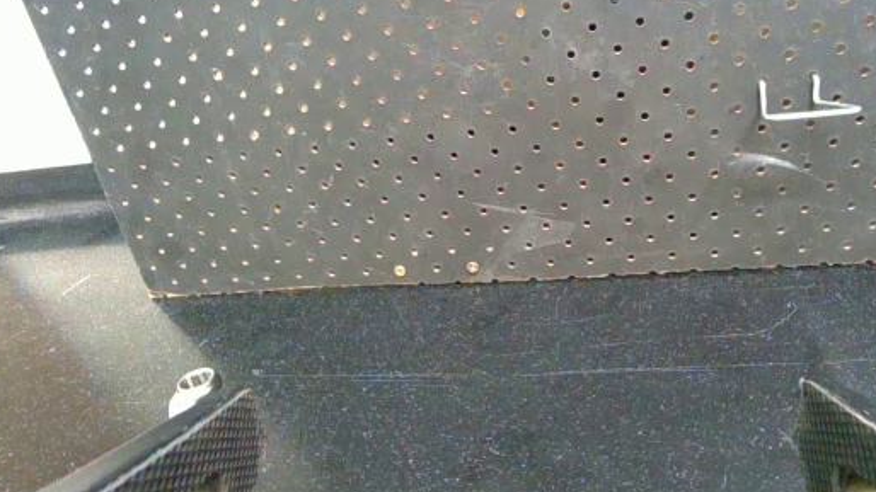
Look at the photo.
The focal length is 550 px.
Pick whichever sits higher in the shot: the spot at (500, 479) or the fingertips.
the fingertips

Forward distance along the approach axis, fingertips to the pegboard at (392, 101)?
0.256 m

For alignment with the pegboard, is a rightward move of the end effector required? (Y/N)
N

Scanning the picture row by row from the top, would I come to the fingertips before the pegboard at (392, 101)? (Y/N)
N

